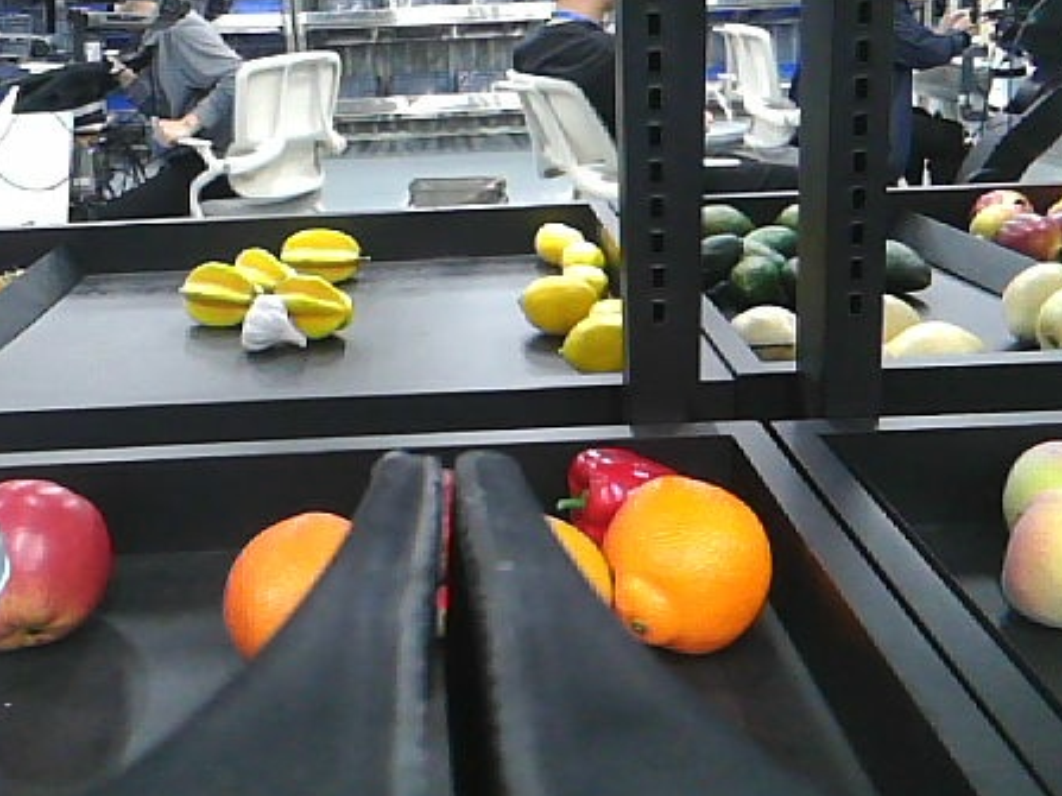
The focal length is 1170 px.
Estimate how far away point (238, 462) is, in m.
0.812
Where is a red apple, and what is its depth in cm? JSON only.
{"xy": [55, 533], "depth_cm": 69.4}
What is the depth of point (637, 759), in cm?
6.7
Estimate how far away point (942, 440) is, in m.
0.801
